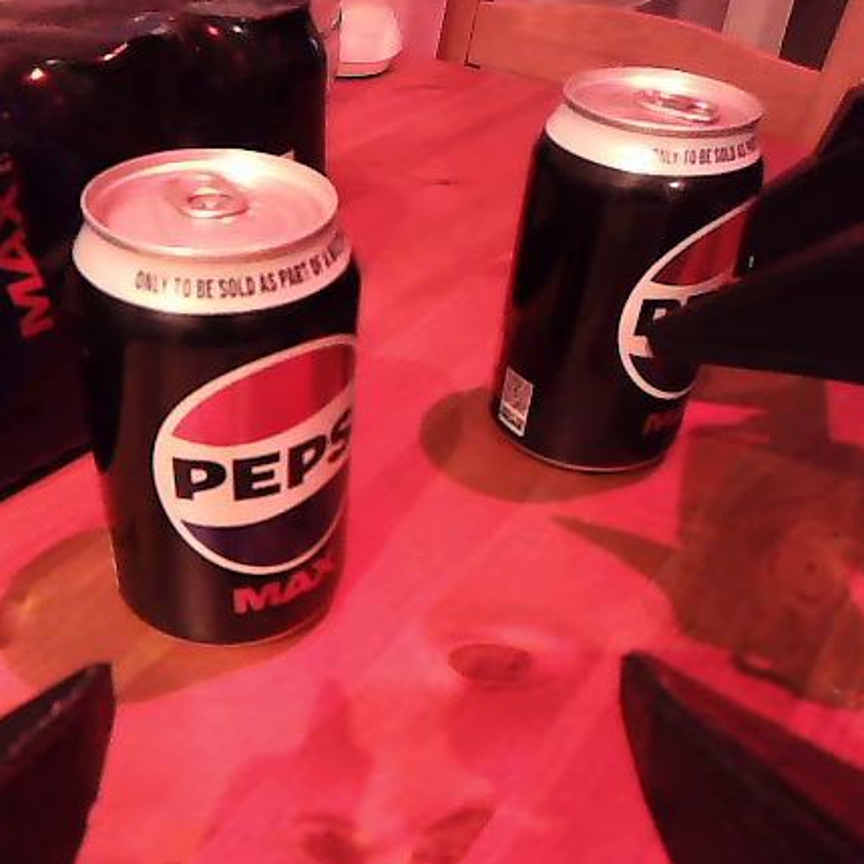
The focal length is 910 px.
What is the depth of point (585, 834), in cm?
20.8
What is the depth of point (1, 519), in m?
0.284
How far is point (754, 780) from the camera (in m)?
0.096
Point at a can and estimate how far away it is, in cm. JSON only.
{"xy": [648, 159], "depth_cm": 24.4}
